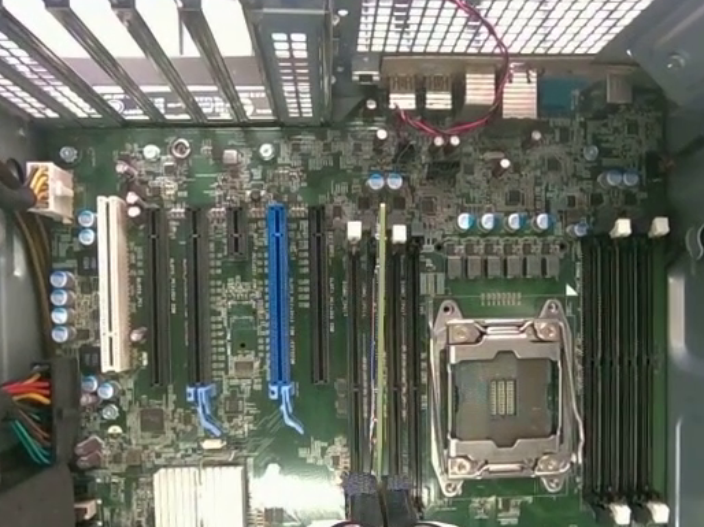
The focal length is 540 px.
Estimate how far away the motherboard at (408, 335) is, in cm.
28.0
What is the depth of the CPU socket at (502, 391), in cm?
28.5
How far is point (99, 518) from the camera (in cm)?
27.7
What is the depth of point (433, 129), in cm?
28.0
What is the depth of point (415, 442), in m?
0.282
